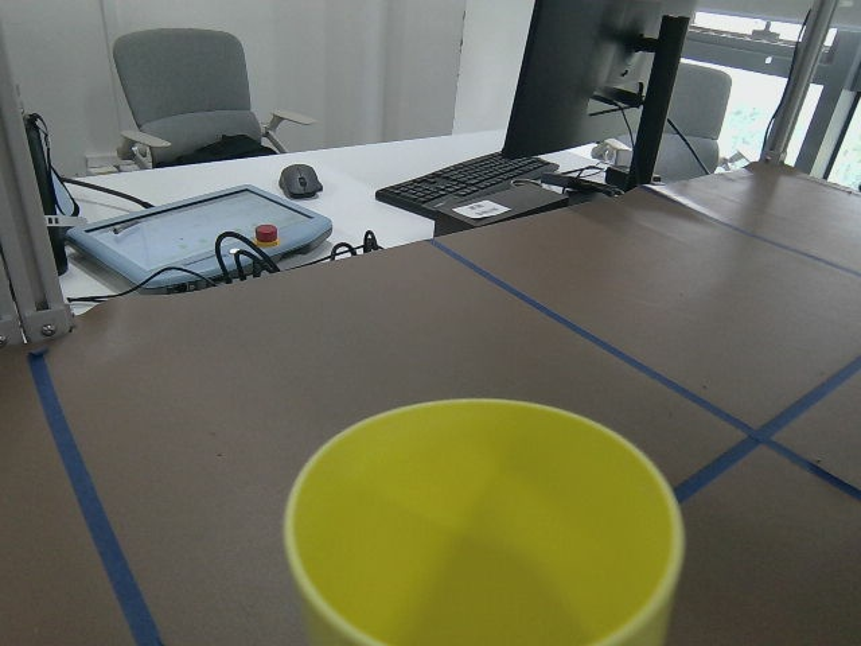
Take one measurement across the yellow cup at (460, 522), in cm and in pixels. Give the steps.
True span ≈ 7.5 cm
Endpoints: (285, 522), (681, 522)
Span in the image = 681 − 285 = 396 px
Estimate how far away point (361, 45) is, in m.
2.411
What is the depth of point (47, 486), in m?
0.358
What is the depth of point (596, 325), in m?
0.578
